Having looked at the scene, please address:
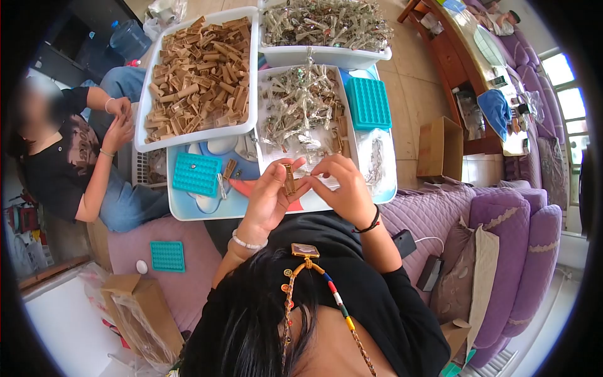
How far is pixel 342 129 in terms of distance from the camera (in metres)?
0.430

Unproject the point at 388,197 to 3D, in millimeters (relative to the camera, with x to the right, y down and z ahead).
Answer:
(219, 14, 445)

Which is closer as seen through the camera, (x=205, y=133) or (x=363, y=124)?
(x=205, y=133)

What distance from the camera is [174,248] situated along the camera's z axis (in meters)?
0.481

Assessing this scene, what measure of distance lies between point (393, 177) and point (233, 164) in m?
0.393

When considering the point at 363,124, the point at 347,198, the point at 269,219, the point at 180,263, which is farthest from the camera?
the point at 180,263

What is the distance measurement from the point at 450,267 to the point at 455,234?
12.4 cm

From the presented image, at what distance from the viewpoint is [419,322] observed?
17.6cm

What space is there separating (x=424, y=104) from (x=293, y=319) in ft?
4.728

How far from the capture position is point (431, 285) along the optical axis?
0.517 metres

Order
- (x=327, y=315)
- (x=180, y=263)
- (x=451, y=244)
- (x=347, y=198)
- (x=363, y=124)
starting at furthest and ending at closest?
(x=451, y=244), (x=180, y=263), (x=363, y=124), (x=347, y=198), (x=327, y=315)

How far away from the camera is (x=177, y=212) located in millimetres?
418

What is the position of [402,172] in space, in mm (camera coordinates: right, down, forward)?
(624, -120, 1062)

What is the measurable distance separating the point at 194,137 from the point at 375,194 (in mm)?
402

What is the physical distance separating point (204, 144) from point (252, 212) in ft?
0.856

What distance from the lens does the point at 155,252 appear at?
46.4 centimetres

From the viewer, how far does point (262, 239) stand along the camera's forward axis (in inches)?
12.09

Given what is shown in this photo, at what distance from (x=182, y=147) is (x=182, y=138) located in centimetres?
13.4

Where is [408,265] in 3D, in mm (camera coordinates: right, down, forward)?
(364, 250, 545)

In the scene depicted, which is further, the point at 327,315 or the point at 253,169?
the point at 253,169

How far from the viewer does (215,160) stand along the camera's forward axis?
417mm

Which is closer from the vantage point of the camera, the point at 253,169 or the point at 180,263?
the point at 253,169

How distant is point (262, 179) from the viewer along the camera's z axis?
30.3 centimetres
